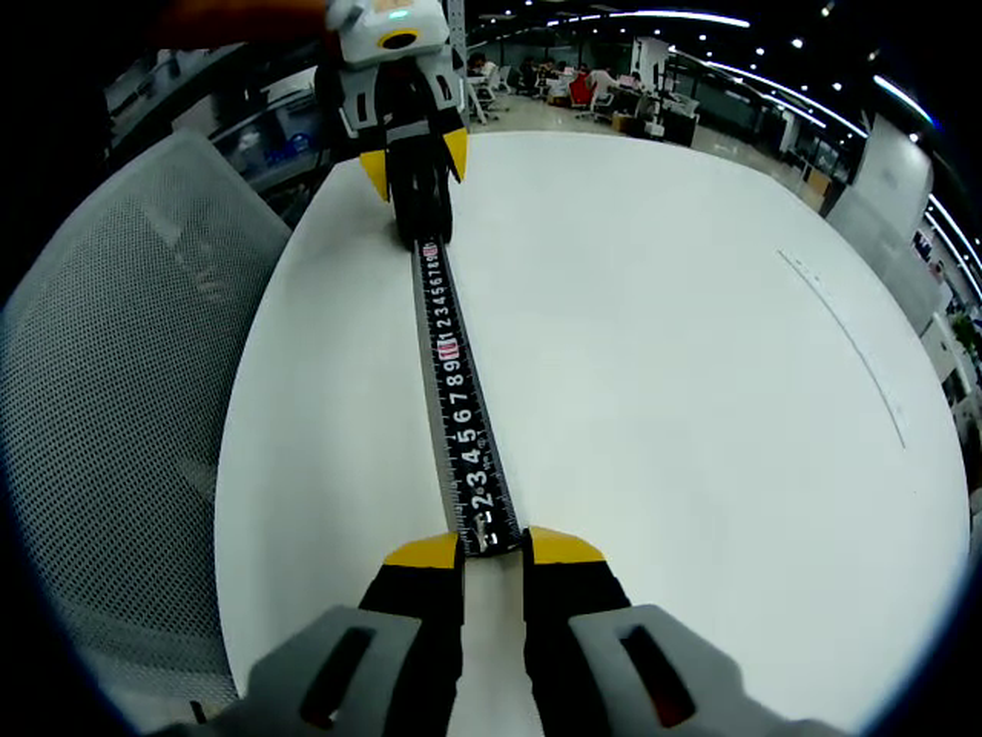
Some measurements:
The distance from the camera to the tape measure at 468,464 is 13 cm.
